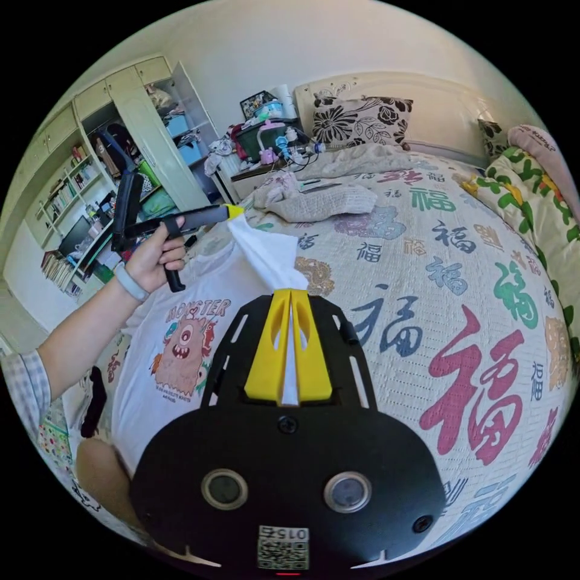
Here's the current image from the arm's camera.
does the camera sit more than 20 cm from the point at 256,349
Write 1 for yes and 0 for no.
0

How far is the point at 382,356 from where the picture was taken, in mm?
192 mm.

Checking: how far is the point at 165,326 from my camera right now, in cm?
37.2 cm.

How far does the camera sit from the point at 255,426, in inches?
1.7 in.

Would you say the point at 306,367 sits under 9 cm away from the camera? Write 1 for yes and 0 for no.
1

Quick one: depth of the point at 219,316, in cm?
32.9 cm.

